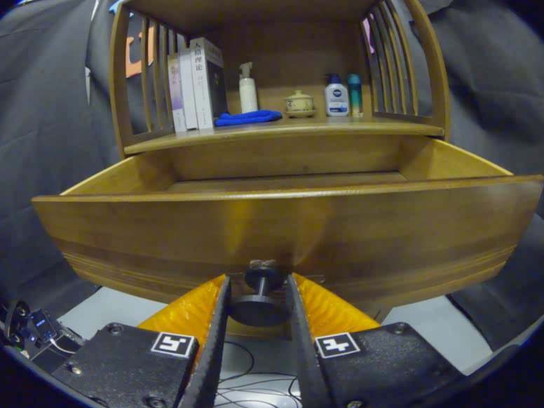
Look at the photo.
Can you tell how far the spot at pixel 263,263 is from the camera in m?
0.152
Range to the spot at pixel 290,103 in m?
0.512
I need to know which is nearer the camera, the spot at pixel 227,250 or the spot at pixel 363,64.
spot at pixel 227,250
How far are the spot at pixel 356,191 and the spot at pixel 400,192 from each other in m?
0.031
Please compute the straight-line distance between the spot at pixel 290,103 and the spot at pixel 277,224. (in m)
0.481
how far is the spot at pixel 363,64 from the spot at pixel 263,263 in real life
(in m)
0.659
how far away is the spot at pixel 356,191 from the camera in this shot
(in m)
0.128
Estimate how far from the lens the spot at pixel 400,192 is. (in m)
0.126
